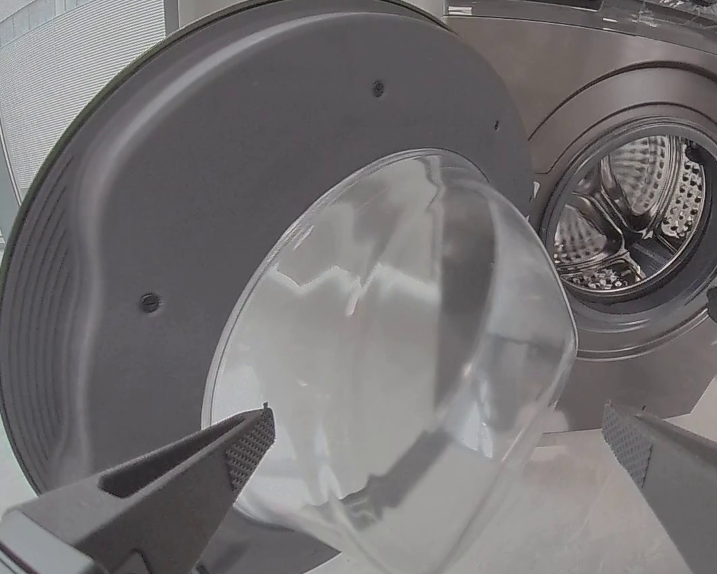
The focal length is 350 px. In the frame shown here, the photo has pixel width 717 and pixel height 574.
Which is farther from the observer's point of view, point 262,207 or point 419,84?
point 419,84

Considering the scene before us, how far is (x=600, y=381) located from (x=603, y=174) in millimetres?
408

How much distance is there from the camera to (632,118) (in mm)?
292

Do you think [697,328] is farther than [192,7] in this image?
No

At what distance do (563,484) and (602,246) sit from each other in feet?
1.737

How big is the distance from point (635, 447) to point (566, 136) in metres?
0.372

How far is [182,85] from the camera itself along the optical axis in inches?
3.70

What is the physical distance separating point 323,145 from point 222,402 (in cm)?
11.8

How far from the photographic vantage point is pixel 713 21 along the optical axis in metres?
0.183

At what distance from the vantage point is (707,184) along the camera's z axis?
0.339 m

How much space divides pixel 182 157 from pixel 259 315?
72 mm

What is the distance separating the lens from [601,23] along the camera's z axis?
236mm

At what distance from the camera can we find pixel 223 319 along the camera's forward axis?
139mm

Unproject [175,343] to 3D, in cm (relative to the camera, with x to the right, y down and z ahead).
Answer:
(-6.8, 2.2, 12.7)

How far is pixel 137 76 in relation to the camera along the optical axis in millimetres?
93

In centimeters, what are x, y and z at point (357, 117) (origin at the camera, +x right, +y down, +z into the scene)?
(-0.2, -7.4, 14.3)

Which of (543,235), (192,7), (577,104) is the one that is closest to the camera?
(577,104)

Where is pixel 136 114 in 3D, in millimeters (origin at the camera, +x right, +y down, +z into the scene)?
(-69, -49, 91)

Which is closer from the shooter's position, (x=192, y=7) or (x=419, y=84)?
(x=419, y=84)

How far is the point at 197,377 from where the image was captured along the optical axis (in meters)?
0.139

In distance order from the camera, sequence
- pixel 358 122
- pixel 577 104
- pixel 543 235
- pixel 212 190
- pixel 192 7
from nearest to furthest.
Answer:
pixel 212 190 → pixel 358 122 → pixel 577 104 → pixel 543 235 → pixel 192 7

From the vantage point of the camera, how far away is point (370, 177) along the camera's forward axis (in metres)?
0.165
